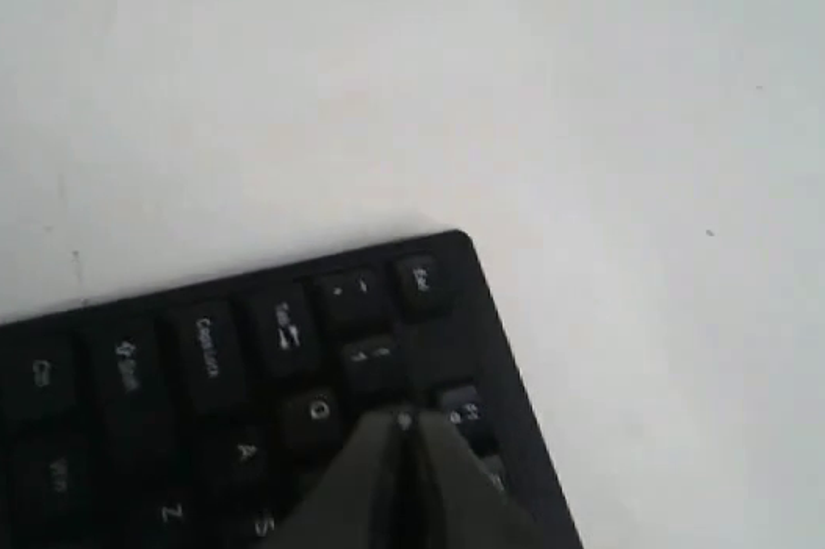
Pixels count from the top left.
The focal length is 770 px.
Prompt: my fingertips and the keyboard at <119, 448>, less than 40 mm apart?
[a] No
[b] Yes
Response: [a] No

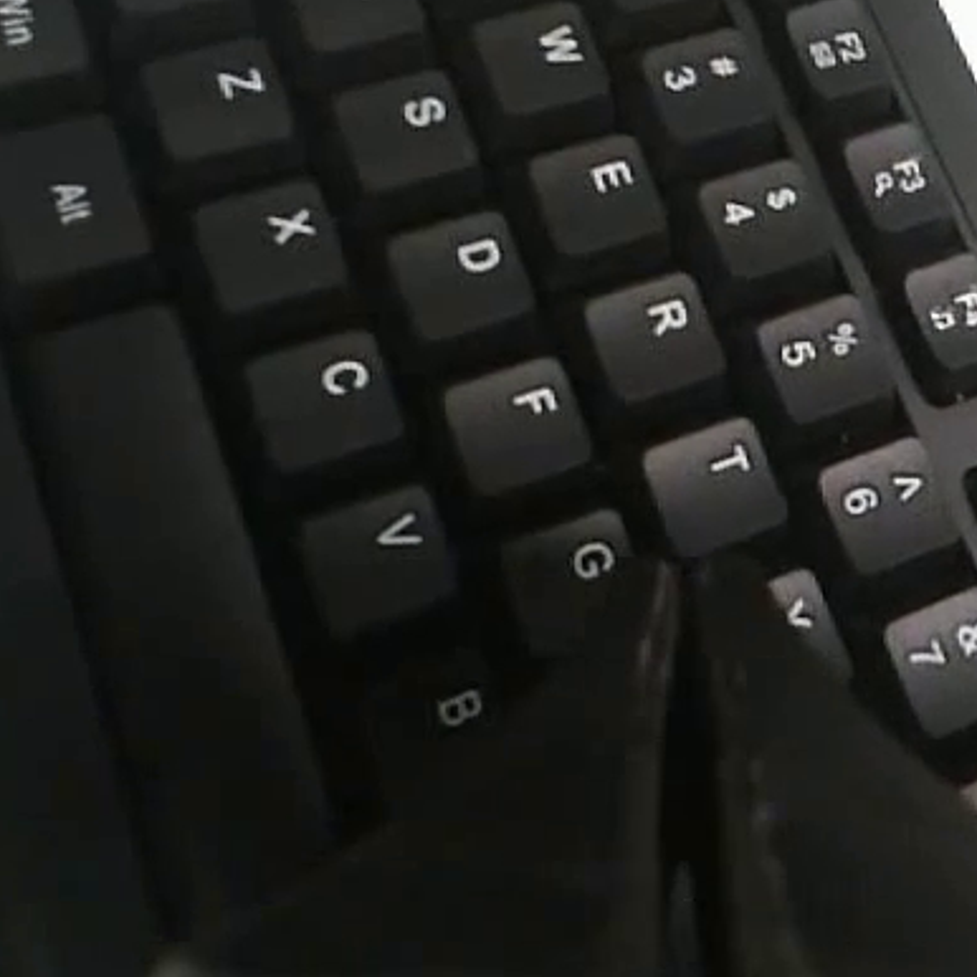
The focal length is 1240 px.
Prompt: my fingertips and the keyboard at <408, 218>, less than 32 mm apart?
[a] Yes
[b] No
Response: [b] No

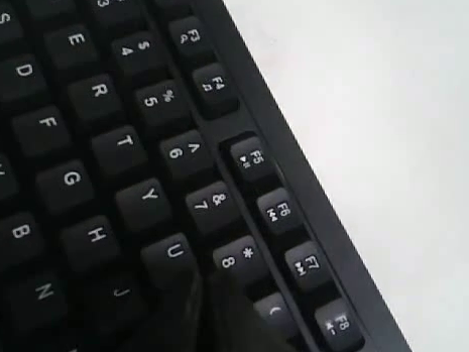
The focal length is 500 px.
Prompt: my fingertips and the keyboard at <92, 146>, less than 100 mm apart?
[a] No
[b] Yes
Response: [b] Yes

